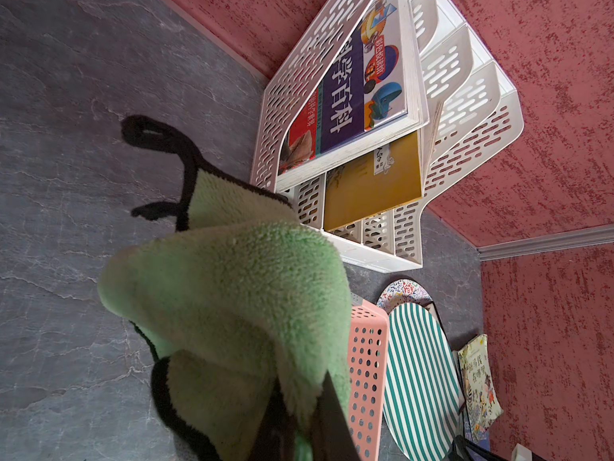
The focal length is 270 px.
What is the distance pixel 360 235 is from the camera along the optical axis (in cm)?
41.8

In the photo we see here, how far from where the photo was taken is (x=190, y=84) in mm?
403

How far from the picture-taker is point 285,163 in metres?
0.38

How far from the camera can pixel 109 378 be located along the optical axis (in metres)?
0.28

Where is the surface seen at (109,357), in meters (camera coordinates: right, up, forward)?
(-0.211, -0.127, 0.285)

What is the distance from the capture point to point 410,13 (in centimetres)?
31.1

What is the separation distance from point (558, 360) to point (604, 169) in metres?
0.44

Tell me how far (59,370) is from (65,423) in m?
0.05

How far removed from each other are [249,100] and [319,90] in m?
0.16

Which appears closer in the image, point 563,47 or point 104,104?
point 104,104

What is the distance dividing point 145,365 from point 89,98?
305 mm

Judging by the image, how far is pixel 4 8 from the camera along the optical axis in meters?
0.29

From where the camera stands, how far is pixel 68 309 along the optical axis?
0.27 meters

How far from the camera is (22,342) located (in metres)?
0.25

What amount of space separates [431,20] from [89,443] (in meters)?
0.55

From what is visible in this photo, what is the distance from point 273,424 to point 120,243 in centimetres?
32.3

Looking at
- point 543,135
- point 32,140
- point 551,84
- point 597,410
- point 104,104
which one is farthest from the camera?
point 597,410

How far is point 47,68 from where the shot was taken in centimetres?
30.3

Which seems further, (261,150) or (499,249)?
(499,249)

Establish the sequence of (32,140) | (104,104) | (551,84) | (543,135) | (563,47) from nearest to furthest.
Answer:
(32,140), (104,104), (563,47), (551,84), (543,135)

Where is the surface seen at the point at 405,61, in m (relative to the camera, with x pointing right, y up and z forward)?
(0.102, 0.165, 0.277)

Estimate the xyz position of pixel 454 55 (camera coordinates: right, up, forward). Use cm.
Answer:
(19.7, 21.9, 35.8)

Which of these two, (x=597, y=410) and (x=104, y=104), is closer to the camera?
(x=104, y=104)
